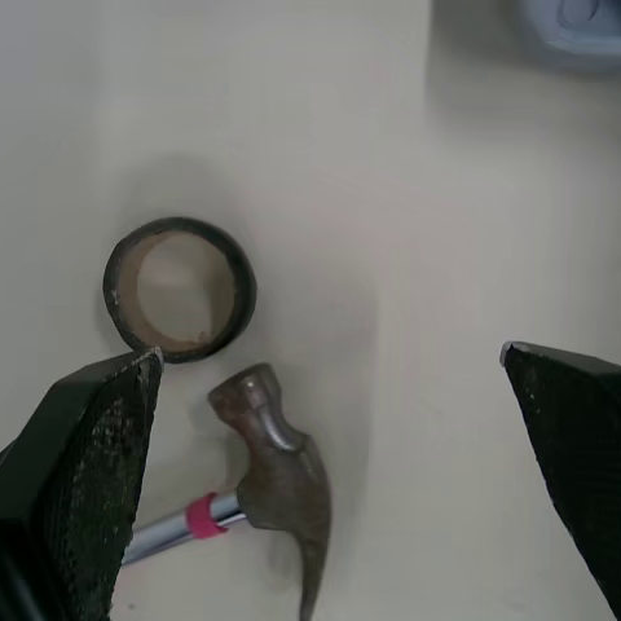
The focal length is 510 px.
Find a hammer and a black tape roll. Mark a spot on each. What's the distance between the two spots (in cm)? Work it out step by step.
Hammer: pixel (281, 494), depth: about 13.3 cm
Black tape roll: pixel (140, 335), depth: about 14.2 cm
Gap in the image plane: about 5.7 cm
Depth gap = 14.2 - 13.3 = 0.9 cm
Distance = sqrt(gap in the image plane^2 + depth gap^2) = sqrt(5.7^2 + 0.9^2) = 5.8 cm
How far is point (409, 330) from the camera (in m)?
0.139
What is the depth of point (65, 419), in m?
0.066
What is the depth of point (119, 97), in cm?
14.1
